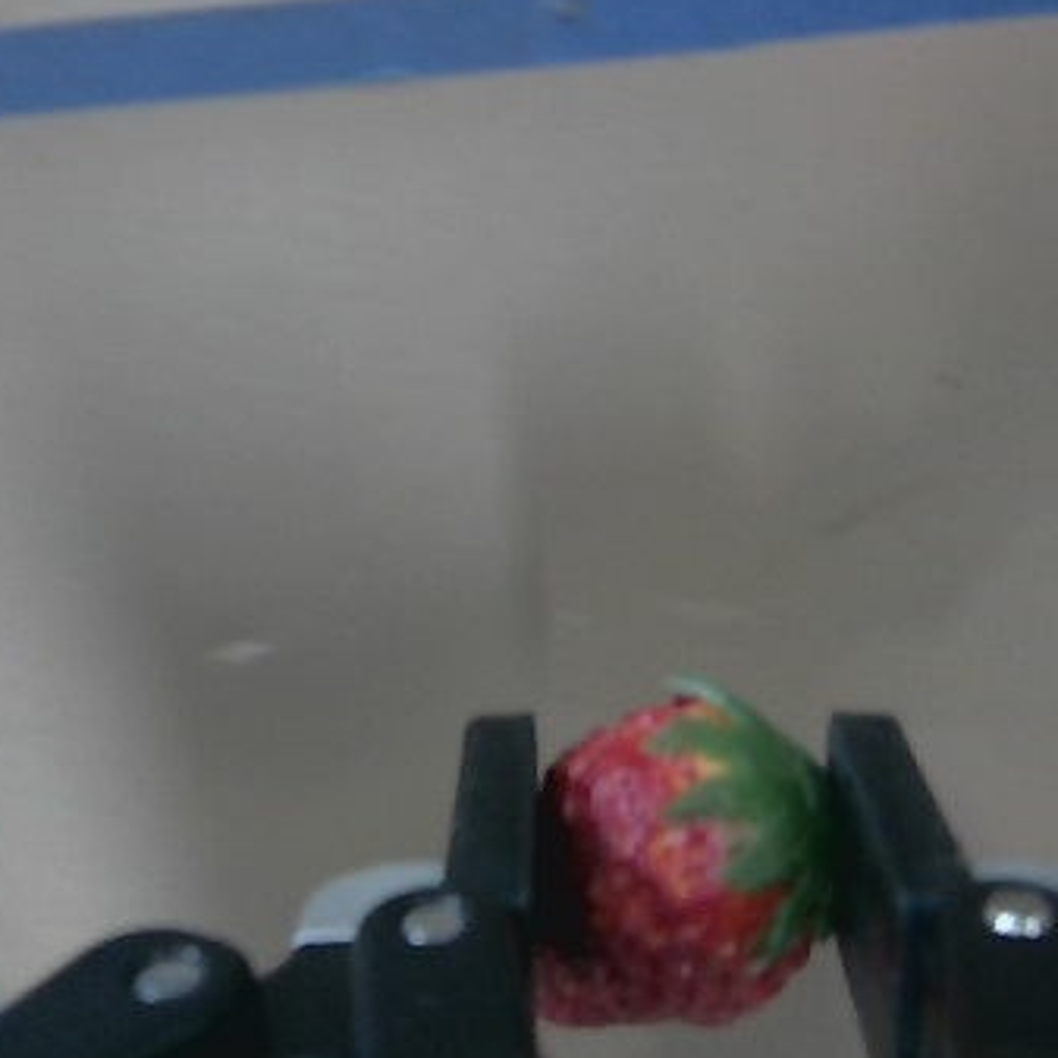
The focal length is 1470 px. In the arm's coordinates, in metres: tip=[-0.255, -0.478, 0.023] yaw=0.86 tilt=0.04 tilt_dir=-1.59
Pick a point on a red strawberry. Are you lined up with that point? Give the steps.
Red strawberry: at (673, 858)
Going straight down, the gripper lands at: (686, 814)
Error right in the picture ≈ -0.002 m
Error up in the picture ≈ 0.005 m, ignoring height (the point only appears below the landing spot because of the viewpoint)
Picture right, in the arm's axes = (cos(yaw), sin(yaw)) = (cos(0.86), sin(0.86)) = (0.652, 0.758)
Picture up, in the arm's axes = (-sin(yaw), cos(yaw)) = (-0.758, 0.652)
Move = error right × picture right + error up × picture up = -0.002 × (0.652, 0.758) + 0.005 × (-0.758, 0.652) = (-0.005, 0.002) m
New position = tip + move = (-0.255, -0.478) + (-0.005, 0.002) = (-0.260, -0.476) m
Length of the move = √((-0.005)² + 0.002²) = 0.005 m
Lined up (within 0.02 m)? 0.005 < 0.02, so yes
